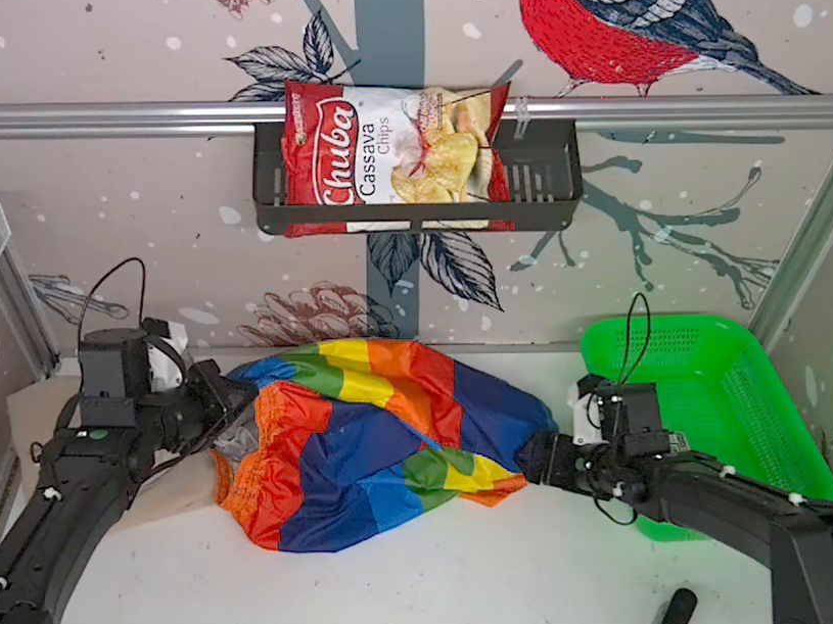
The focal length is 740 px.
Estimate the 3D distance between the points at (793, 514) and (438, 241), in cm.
72.3
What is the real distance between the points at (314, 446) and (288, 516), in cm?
9.8
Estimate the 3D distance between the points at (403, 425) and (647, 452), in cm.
30.7
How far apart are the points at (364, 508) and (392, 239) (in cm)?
42.0
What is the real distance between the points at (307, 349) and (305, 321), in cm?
26.6
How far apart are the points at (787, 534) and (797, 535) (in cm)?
0.7
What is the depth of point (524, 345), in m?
1.29
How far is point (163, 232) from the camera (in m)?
1.13
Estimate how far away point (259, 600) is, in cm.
98.1
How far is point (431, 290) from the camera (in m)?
1.22
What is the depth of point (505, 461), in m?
1.00
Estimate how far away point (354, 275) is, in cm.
119.8
